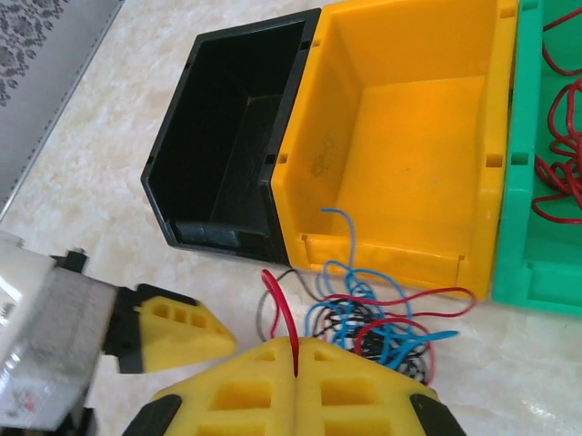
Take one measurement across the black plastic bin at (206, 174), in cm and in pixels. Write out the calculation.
Physical span ≈ 18.0 cm
Opposite edges: (211, 250), (239, 26)
Apparent span = √((239 − 211)² + (250 − 26)²) = 226 px
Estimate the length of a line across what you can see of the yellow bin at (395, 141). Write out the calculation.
Physical span ≈ 12.1 cm
Opposite edges: (290, 120), (505, 150)
Apparent span = √((505 − 290)² + (150 − 120)²) = 217 px
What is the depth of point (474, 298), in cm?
19.0
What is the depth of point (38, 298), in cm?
12.1
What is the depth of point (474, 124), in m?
0.25
